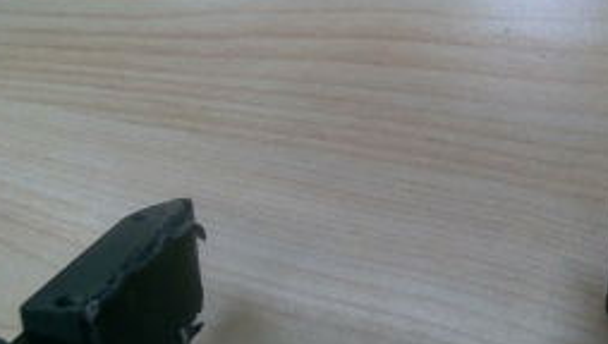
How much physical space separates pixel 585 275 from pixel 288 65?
0.293 ft

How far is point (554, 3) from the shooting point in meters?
0.141

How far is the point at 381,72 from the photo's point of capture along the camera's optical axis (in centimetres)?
13.6

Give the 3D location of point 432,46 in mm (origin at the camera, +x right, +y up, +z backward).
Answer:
(35, 34, -139)

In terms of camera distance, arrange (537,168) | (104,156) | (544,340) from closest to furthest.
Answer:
(544,340) → (537,168) → (104,156)

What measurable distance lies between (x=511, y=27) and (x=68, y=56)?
0.124 m

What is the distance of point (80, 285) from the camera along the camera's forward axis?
0.067 metres

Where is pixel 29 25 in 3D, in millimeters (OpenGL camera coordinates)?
(-81, 43, -166)

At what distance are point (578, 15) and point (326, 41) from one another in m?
0.070

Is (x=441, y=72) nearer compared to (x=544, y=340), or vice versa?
(x=544, y=340)

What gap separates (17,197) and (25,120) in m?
0.024

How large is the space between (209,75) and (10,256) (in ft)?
0.210

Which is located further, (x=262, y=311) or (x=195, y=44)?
(x=195, y=44)

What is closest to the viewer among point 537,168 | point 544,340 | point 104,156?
point 544,340

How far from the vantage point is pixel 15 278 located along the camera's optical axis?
4.68 inches

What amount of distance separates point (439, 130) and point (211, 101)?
0.059 m

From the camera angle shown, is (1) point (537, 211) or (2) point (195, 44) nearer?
(1) point (537, 211)

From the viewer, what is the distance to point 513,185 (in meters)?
0.112

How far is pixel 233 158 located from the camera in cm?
12.8

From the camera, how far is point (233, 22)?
0.507 feet

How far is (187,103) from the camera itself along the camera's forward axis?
14.0 centimetres

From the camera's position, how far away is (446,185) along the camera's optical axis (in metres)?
0.115

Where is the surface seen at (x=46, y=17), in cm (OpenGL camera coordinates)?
(-7.6, 4.6, -16.7)
